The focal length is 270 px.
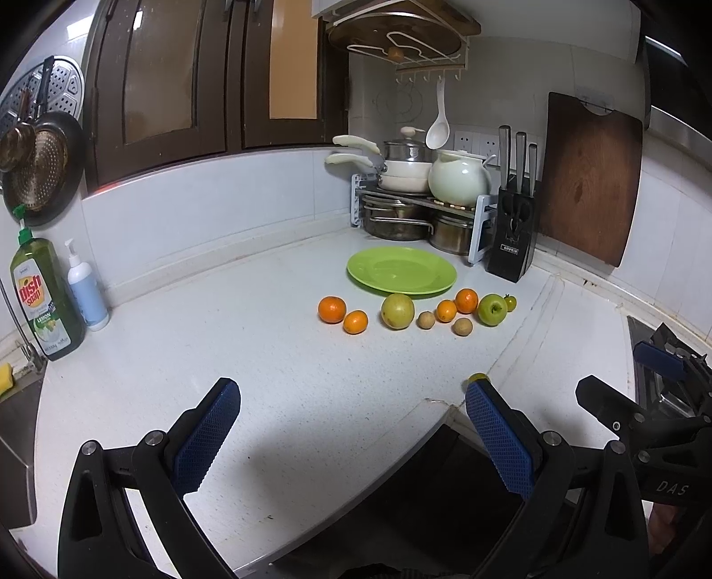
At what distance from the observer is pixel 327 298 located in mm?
408

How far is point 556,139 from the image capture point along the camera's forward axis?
0.446m

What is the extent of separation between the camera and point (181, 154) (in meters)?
0.483

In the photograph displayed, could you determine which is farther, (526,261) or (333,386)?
(526,261)

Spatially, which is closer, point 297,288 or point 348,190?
point 297,288

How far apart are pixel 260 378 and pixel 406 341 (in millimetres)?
202

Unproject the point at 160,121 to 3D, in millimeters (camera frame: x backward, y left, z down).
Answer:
(-415, 448, -419)

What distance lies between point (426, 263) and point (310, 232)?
34.0cm

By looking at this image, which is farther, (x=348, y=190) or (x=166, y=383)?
(x=348, y=190)

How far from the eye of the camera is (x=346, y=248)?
0.683 meters

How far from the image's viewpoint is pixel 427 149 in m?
0.645

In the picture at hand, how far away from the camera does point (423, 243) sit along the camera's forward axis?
2.395 ft

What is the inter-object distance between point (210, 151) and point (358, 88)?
1.607 ft

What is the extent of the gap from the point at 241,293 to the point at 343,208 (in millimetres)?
462

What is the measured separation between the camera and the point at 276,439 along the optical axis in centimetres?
24.3

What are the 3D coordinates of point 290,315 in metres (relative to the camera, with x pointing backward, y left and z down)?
(-0.430, 0.099, 0.021)

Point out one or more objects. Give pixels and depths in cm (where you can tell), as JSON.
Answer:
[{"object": "bottle", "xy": [44, 298]}, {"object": "green plate", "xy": [401, 271], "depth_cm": 56.4}, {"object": "white worktop", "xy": [249, 356], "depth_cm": 34.6}, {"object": "fruits", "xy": [399, 311], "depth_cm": 38.1}]

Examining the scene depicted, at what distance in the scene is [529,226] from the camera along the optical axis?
47.6cm
